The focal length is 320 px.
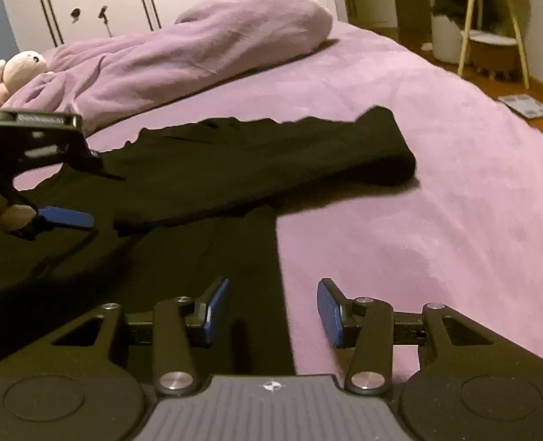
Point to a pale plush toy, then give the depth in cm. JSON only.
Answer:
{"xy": [16, 71], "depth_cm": 66.0}

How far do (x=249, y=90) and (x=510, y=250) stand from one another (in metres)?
0.460

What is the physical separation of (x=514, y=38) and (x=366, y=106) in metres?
1.923

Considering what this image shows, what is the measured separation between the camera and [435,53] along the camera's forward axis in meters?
1.895

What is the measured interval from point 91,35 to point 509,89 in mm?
2799

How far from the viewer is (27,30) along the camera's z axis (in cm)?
167.0

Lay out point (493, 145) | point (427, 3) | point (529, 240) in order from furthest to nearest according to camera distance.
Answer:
point (427, 3) > point (493, 145) > point (529, 240)

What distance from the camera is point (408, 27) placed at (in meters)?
2.833

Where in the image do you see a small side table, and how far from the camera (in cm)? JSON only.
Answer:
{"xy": [493, 40], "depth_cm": 133.6}

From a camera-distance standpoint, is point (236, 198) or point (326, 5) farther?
point (326, 5)

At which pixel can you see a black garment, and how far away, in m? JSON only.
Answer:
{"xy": [225, 167], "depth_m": 0.312}

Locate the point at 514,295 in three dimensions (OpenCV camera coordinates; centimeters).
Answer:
(13.4, 4.3, 13.9)

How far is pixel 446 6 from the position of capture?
1.555 meters

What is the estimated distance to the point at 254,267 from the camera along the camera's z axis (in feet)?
0.657

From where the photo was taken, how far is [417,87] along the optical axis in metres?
0.382

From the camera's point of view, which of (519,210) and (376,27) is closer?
(519,210)

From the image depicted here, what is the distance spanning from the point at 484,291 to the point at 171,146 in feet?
1.225

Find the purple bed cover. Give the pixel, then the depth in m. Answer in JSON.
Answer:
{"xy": [443, 197], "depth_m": 0.207}

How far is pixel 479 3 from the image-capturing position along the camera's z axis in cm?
132.5

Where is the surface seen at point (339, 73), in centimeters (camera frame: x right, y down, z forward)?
(11.3, -24.1, 48.8)

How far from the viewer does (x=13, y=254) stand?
28.3cm

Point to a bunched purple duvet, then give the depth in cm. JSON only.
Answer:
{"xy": [203, 41], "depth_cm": 57.6}
